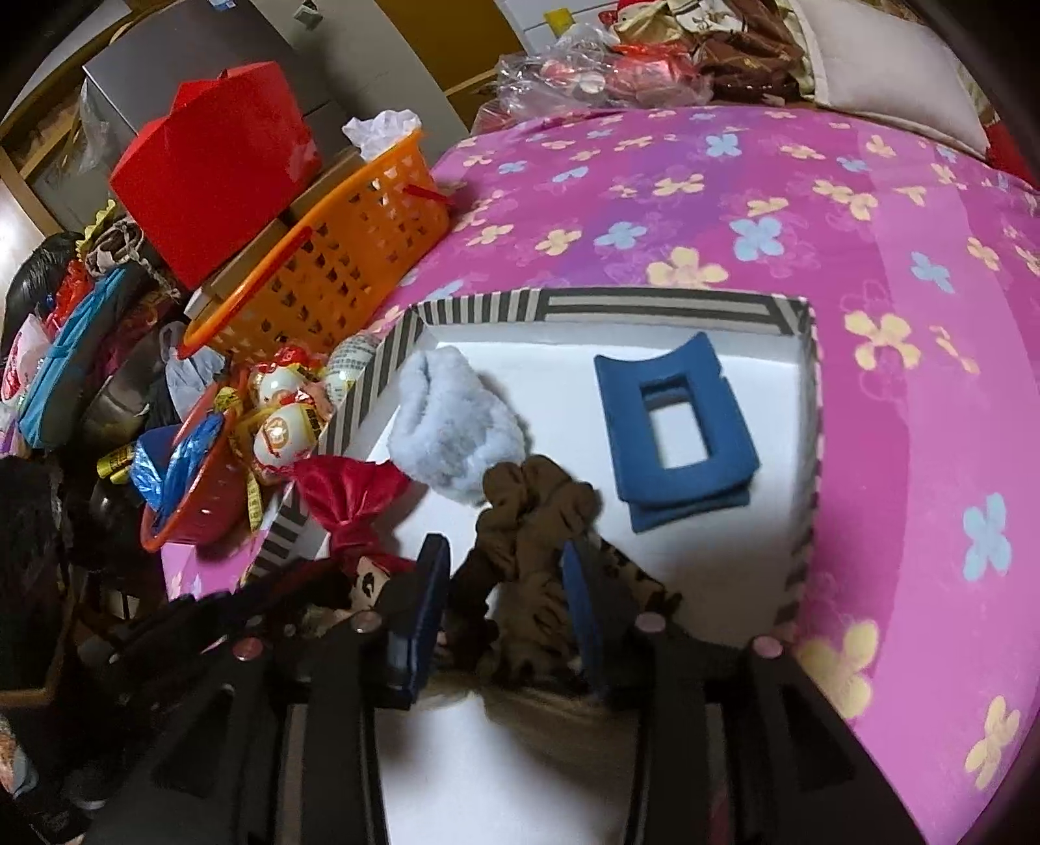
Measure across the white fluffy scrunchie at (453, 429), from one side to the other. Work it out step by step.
Real span ~ 4.9 cm
Opposite edges: (403, 471), (487, 388)
Span in the image = sqrt((487 - 403)**2 + (471 - 388)**2) = 118 px
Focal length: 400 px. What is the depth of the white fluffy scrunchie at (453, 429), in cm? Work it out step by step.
Depth = focal length * real span / span in the image = 400 * 4.9 / 118 = 16.6 cm
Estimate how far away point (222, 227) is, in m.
0.241
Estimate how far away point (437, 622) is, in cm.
9.1
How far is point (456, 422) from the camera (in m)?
0.154
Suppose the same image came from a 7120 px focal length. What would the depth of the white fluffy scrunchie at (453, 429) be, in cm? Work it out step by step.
Depth = focal length * real span / span in the image = 7120 * 4.9 / 118 = 295.7 cm
